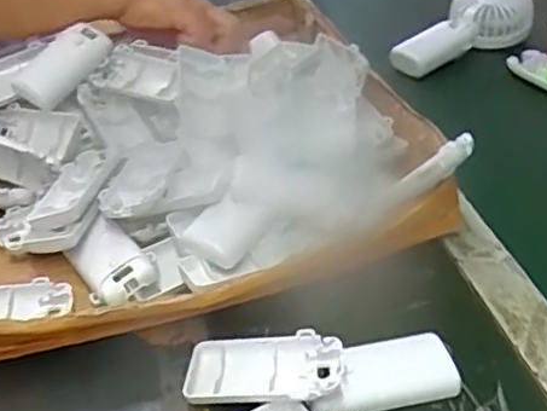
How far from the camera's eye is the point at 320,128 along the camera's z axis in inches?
21.80

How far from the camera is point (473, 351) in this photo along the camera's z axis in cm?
45.3

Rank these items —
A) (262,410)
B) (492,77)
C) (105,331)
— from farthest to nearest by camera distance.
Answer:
(492,77)
(105,331)
(262,410)

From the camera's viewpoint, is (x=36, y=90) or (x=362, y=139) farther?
(x=36, y=90)

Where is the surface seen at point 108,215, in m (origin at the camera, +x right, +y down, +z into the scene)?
(-0.120, 0.007, 0.500)

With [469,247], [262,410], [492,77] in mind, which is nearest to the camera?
[262,410]

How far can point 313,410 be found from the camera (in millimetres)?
414

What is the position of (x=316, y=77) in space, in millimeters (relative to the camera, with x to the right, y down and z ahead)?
(39, -114, 621)

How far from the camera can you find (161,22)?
65.2 cm

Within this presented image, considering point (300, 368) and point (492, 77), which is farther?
point (492, 77)

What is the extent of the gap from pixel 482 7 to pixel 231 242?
44.4cm

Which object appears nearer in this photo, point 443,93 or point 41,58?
point 41,58

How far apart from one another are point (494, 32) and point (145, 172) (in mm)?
431

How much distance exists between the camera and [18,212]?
53.1cm

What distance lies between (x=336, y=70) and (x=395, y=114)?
0.225 feet

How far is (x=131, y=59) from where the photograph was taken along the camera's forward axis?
0.622m

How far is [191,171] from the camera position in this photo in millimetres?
529

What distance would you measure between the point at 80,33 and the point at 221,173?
8.17 inches

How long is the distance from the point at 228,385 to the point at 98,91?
0.997 ft

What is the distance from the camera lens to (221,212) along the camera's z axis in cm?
49.2

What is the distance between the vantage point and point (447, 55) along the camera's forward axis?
740 millimetres

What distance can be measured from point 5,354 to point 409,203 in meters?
0.281

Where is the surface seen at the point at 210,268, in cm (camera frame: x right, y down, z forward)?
(-4.3, 4.3, 47.1)
